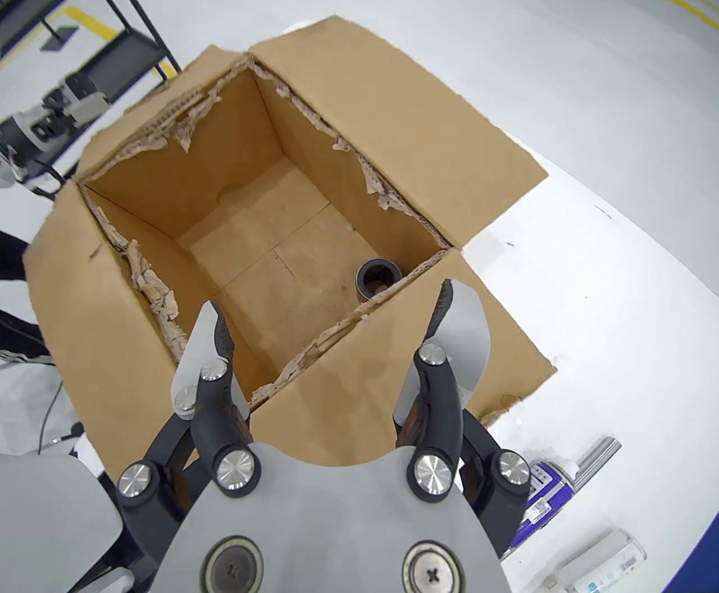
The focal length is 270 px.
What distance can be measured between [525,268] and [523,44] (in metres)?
1.612

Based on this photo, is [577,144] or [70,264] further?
[577,144]

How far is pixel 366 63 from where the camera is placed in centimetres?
26.3

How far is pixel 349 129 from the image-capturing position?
0.244m

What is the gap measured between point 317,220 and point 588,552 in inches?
20.91

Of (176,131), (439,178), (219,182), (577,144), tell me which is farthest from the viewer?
(577,144)

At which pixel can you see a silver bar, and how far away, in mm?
[598, 452], 290 mm

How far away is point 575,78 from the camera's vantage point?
113.8 centimetres

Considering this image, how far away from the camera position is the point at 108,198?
12.04 inches

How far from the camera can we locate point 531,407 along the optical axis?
318 mm

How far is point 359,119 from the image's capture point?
246 mm

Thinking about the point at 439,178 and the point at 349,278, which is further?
the point at 349,278

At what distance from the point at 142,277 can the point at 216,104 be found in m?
0.212

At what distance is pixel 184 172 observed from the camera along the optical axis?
1.118 ft

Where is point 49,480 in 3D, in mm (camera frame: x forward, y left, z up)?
(313, 370, -242)

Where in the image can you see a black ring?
(378, 279)

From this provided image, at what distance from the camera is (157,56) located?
37.73 inches

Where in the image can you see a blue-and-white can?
[542,484]

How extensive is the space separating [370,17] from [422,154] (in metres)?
1.757

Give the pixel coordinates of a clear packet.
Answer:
(601, 556)

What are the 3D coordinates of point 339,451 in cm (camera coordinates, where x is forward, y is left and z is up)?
(19.8, 0.3, -11.9)
